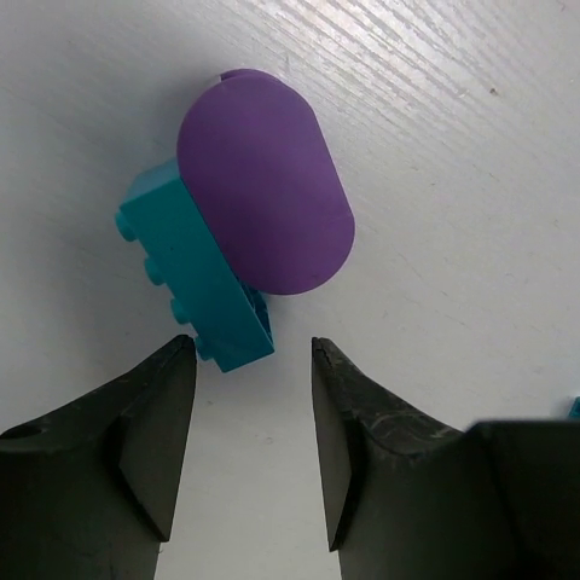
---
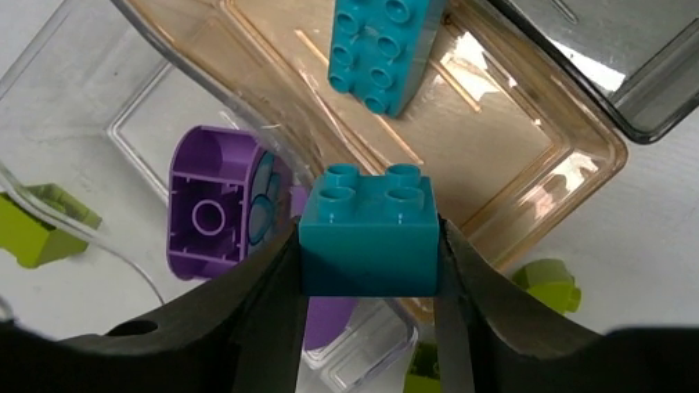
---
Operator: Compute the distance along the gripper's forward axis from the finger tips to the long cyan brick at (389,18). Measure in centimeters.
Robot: about 6.2 centimetres
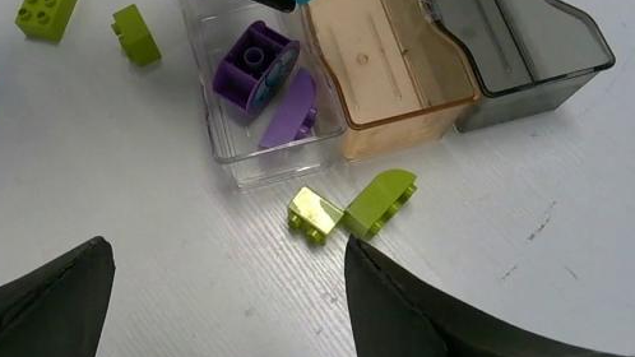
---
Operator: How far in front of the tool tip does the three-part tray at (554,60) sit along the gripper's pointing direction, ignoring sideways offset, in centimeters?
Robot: about 21.0 centimetres
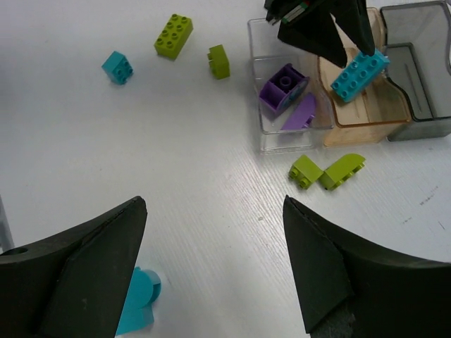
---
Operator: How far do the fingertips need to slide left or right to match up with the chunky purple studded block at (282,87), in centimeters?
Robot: 7.5 centimetres to the right
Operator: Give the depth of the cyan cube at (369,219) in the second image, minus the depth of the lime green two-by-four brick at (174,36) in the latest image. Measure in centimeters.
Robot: -27.3 centimetres
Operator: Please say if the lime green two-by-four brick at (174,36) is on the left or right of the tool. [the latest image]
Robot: left
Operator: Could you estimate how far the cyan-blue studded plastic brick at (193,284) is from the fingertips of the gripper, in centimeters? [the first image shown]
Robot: about 2.7 centimetres
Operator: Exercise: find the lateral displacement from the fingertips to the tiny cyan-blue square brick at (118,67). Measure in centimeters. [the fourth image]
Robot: 14.6 centimetres to the left
